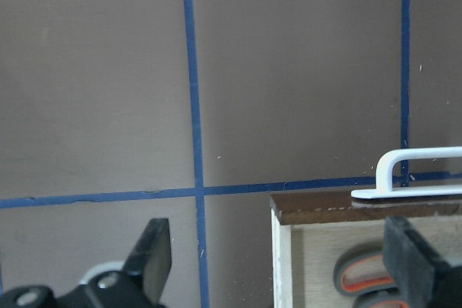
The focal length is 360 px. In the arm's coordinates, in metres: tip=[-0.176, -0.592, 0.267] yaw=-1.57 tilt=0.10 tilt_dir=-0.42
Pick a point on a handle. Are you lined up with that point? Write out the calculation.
Handle: pixel (384, 190)
Where the gripper would land: (257, 142)
Gap right in the picture ~ 0.089 m
Gap up in the picture ~ -0.017 m
Picture right, in the arm's axes = (cos(yaw), sin(yaw)) = (cos(-1.57), sin(-1.57)) = (0.001, -1.000)
Picture up, in the arm's axes = (-sin(yaw), cos(yaw)) = (1.000, 0.001)
Move = gap right * picture right + gap up * picture up = 0.089 * (0.001, -1.000) + (-0.017) * (1.000, 0.001) = (-0.017, -0.089) m
Goal = tip + move = (-0.176, -0.592) + (-0.017, -0.089) = (-0.193, -0.681) m
Length of the move = sqrt((-0.017)**2 + (-0.089)**2) = 0.091 m
Lined up (within 0.02 m)? 0.091 >= 0.02, so no
